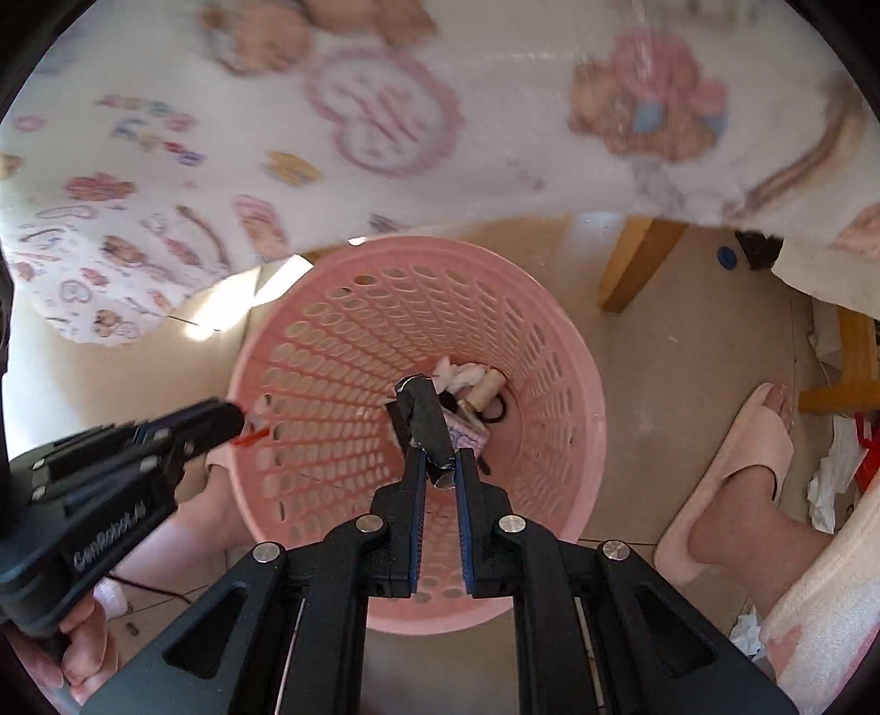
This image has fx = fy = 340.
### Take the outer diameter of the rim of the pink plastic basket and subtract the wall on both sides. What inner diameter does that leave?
roughly 219 millimetres

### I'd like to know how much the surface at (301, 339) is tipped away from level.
roughly 84 degrees

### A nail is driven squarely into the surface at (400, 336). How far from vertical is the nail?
roughly 83 degrees

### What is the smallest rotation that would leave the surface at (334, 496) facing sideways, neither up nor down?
roughly 7 degrees

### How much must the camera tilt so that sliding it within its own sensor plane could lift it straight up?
roughly 73 degrees

